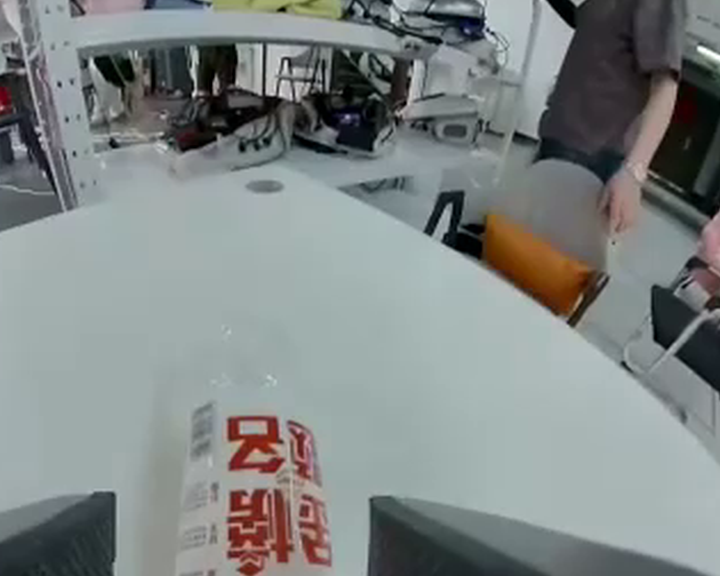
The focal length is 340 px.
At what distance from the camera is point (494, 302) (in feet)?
1.23

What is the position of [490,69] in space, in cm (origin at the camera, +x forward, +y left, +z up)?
(134.1, -56.2, 85.4)

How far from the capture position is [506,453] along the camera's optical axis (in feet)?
0.76

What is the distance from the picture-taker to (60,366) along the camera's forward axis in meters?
0.19

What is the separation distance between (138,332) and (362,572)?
0.23 m

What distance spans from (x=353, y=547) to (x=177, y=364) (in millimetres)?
169

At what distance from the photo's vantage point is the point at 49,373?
0.18 metres

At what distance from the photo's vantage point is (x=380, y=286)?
352 mm

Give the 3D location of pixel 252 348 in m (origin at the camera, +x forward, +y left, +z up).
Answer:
(0.251, 0.080, -0.046)

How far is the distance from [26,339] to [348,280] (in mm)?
306

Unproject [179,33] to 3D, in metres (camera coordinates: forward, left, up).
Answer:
(0.488, 0.273, 0.464)

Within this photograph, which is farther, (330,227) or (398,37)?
(398,37)

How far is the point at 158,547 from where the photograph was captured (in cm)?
12.5

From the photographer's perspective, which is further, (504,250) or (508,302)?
(504,250)

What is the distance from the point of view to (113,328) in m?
0.23

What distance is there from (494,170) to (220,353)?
1.94 meters

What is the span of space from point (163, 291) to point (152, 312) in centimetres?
3.0

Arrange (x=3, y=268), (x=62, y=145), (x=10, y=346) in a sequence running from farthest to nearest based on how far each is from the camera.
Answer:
(x=62, y=145) → (x=3, y=268) → (x=10, y=346)

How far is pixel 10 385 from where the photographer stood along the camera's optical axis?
0.16 m

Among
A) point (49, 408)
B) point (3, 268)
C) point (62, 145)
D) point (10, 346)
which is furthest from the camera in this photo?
point (62, 145)

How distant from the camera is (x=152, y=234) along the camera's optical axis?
35.5 centimetres

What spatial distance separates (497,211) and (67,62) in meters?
1.19

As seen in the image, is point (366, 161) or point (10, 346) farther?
point (366, 161)
